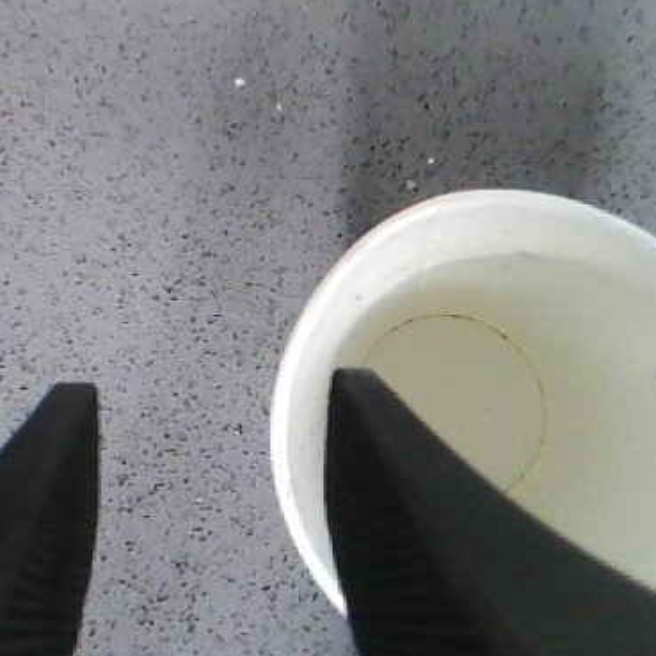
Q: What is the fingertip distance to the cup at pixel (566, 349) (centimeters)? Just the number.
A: 14.4
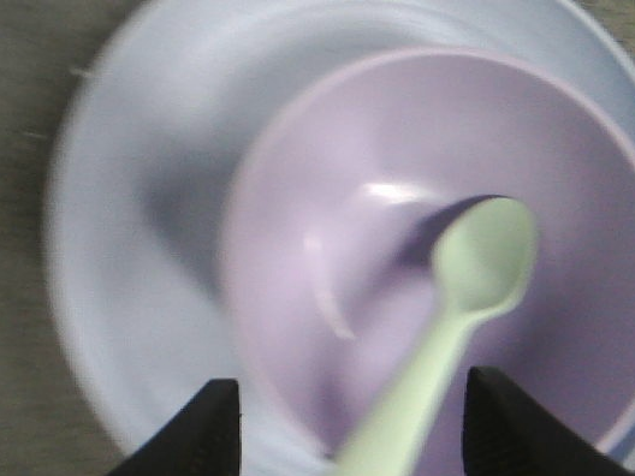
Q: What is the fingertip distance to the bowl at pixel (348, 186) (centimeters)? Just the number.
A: 12.2
